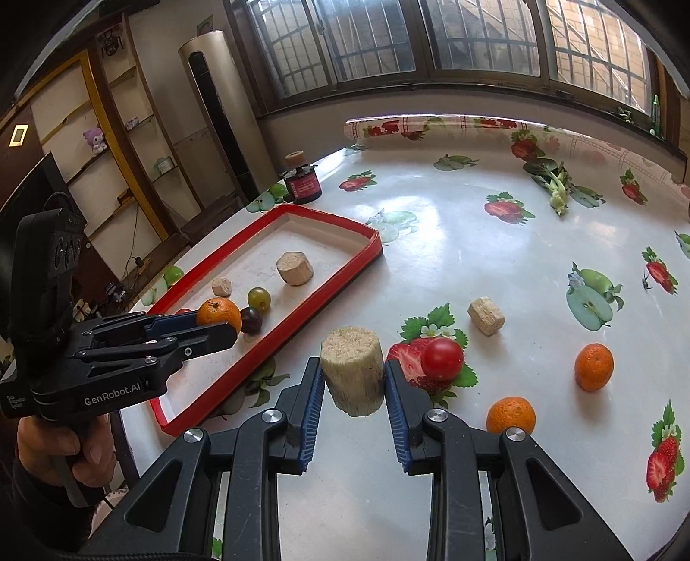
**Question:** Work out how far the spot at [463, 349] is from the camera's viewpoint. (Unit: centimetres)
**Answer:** 19.8 centimetres

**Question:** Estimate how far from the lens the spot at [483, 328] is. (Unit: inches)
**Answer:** 7.6 inches

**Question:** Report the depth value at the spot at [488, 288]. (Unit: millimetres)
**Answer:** 232 millimetres

